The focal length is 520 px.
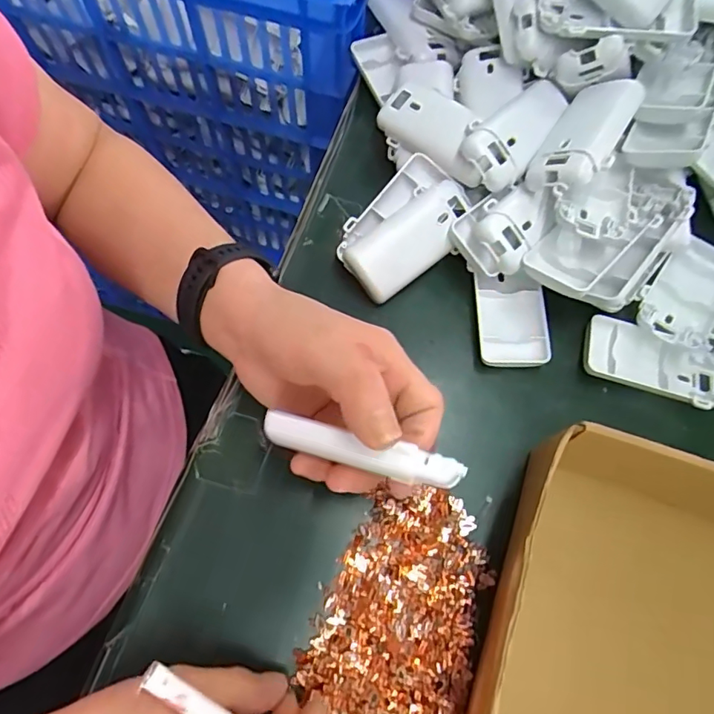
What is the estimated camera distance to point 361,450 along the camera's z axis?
229mm

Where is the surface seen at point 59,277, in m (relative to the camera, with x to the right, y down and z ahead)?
(-0.143, -0.038, 0.251)

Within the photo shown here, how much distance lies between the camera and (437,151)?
35.9 centimetres

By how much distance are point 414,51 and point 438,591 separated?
0.38 m

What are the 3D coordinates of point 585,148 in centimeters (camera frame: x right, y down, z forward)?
(13.5, -12.3, 30.8)

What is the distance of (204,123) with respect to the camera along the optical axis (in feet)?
1.78

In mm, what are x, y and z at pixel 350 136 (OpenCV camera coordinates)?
(-5, -175, 415)

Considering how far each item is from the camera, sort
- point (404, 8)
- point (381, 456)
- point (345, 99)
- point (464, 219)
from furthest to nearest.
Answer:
1. point (345, 99)
2. point (404, 8)
3. point (464, 219)
4. point (381, 456)

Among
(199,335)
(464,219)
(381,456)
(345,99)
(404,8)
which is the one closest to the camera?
(381,456)

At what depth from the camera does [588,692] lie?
0.29 meters

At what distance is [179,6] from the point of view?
419 mm

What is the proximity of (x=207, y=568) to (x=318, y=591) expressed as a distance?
0.06 m

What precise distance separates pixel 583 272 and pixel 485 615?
8.16 inches

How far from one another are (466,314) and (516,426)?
82mm

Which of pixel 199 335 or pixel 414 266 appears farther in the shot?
pixel 414 266

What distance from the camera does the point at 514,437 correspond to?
1.074ft

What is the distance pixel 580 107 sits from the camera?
34.3 cm

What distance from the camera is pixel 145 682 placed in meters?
0.22

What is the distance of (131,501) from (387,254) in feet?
0.82

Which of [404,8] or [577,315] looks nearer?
[577,315]

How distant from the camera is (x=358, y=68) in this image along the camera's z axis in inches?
16.41

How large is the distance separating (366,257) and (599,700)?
29.3 cm
